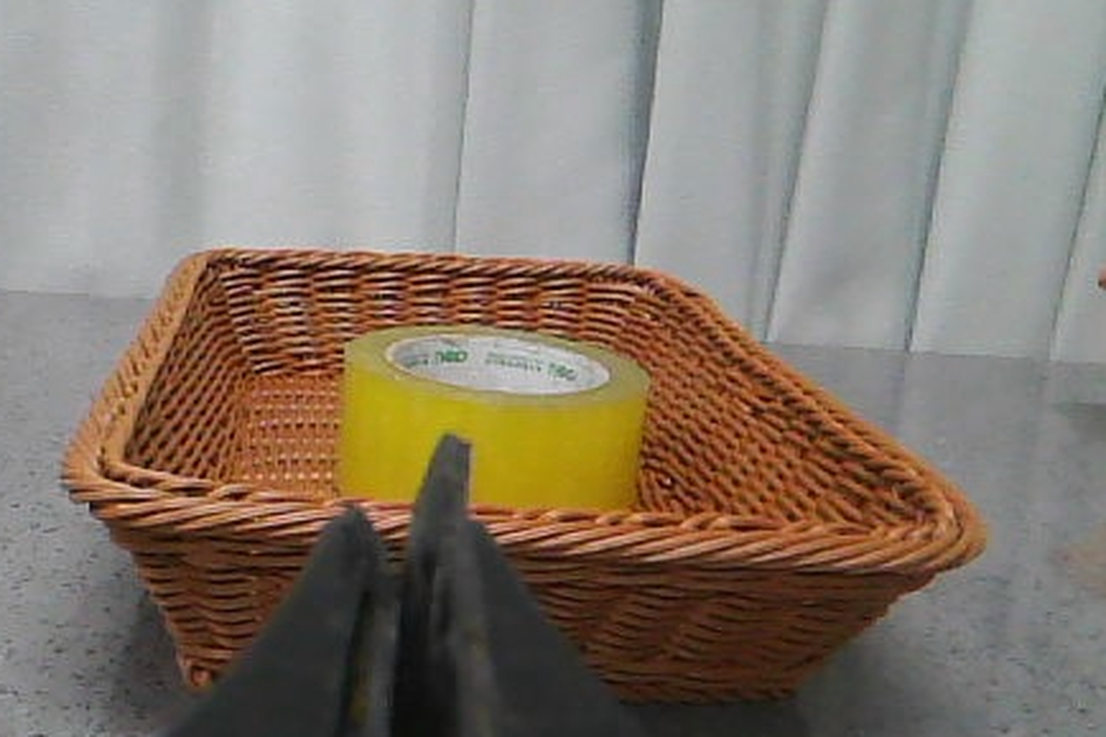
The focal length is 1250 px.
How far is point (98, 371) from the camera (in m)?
0.635
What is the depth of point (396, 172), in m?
0.778
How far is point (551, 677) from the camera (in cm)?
8.7
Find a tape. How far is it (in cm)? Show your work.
Location: (549, 406)
Endpoints: (343, 408), (640, 424)
Span in pixels = √((640 - 343)² + (424 - 408)²) = 297 px
Real span ≈ 10.3 cm
Depth = focal length · real span / span in pixels = 1250 · 10.3 / 297 = 43.4 cm
